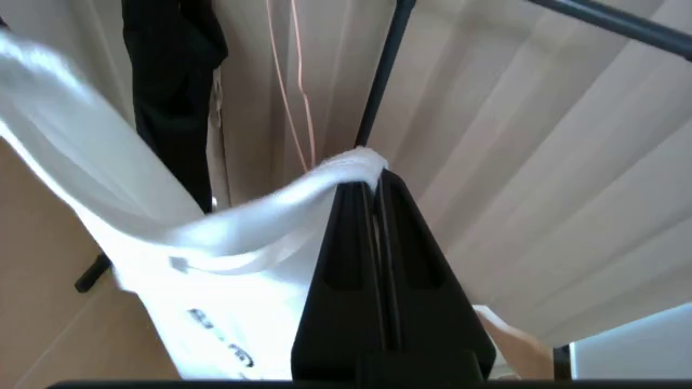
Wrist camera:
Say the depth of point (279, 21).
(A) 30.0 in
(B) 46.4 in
(A)
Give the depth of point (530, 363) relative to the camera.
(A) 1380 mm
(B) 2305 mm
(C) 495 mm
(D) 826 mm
(A)
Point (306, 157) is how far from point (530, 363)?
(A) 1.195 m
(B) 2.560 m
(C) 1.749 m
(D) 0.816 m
(A)
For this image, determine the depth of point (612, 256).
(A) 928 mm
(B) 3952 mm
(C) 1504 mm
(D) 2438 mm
(A)
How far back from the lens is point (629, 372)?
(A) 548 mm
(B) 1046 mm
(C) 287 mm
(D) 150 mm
(B)
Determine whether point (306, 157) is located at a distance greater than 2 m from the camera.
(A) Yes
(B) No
(B)
